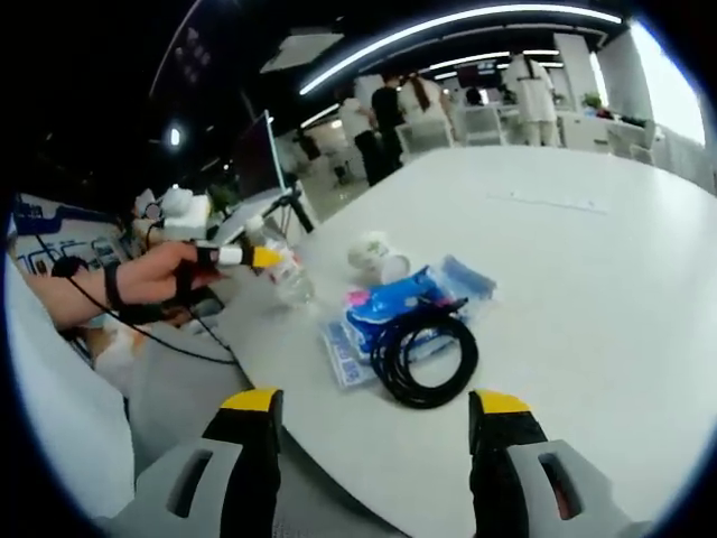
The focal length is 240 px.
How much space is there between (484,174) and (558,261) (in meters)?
0.441

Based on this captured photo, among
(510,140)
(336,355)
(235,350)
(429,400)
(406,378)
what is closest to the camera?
(429,400)

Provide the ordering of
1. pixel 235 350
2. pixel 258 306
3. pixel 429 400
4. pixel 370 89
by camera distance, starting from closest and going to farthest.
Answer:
pixel 429 400 < pixel 235 350 < pixel 258 306 < pixel 370 89

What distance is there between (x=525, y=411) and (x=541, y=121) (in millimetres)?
2865

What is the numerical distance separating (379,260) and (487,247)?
0.587ft

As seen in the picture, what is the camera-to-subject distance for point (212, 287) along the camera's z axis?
1.561m

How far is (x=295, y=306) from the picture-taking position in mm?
401

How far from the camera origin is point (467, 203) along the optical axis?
48.2 centimetres

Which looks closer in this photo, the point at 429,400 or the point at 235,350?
the point at 429,400

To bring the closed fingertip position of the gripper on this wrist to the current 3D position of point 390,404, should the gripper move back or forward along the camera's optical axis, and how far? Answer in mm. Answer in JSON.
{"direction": "forward", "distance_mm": 88}

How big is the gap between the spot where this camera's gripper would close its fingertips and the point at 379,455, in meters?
0.117

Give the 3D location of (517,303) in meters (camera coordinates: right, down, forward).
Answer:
(0.178, 0.029, 0.246)

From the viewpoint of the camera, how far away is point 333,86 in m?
3.562

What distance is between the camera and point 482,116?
72.93 inches

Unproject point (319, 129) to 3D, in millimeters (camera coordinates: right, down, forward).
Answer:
(-832, -2539, 3377)

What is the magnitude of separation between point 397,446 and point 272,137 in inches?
26.14

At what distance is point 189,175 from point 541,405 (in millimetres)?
5028

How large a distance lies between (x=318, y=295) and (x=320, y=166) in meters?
4.082

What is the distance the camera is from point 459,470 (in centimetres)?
13.9

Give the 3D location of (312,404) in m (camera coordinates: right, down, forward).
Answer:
(-0.067, 0.145, 0.245)

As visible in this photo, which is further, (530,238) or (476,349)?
(530,238)

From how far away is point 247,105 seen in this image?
0.532 metres

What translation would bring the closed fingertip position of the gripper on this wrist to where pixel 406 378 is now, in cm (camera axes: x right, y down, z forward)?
(2.5, 4.2, 8.9)

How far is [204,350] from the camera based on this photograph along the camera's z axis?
1.058 feet

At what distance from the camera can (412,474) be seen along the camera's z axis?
151 millimetres

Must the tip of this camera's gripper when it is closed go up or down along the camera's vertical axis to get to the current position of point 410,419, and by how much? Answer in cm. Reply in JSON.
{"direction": "down", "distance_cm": 7.8}

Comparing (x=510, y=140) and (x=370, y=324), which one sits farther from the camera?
(x=510, y=140)
